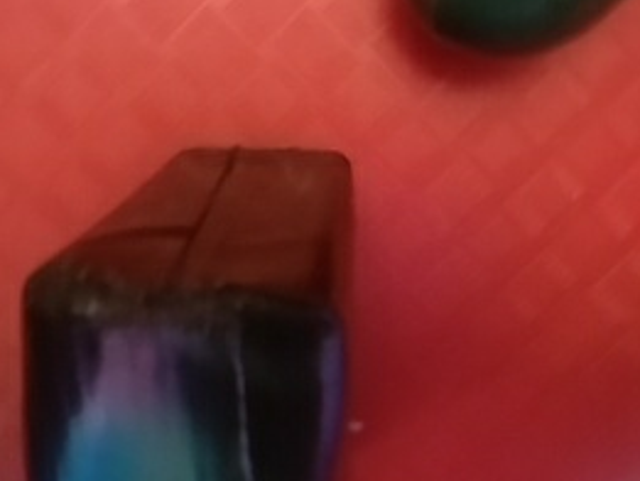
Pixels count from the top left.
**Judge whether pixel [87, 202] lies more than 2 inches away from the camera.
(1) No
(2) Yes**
2

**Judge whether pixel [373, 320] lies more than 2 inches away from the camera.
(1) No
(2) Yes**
2

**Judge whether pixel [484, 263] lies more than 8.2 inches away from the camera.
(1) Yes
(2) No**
2

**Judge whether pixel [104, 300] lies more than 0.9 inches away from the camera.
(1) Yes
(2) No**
1

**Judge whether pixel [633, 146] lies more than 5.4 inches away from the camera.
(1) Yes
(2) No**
2

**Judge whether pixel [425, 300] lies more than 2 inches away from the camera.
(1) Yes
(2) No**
1

